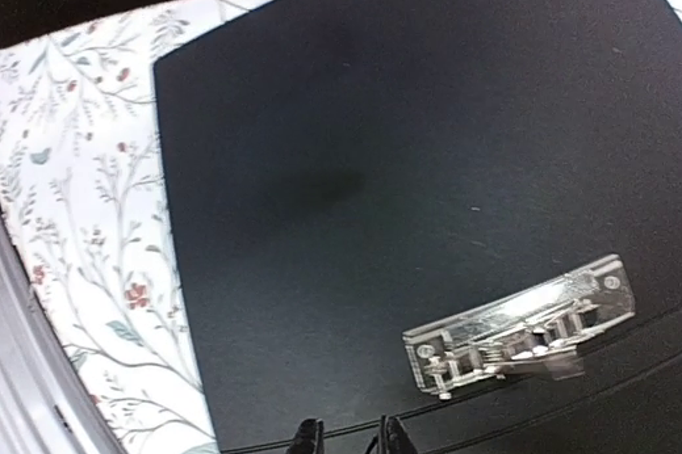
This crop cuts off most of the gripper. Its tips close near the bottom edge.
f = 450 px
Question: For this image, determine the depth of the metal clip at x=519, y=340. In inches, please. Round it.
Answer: The range from the camera to the metal clip at x=519, y=340 is 7 inches.

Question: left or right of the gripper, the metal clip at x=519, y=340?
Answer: With the gripper as reference, the metal clip at x=519, y=340 sits to the right.

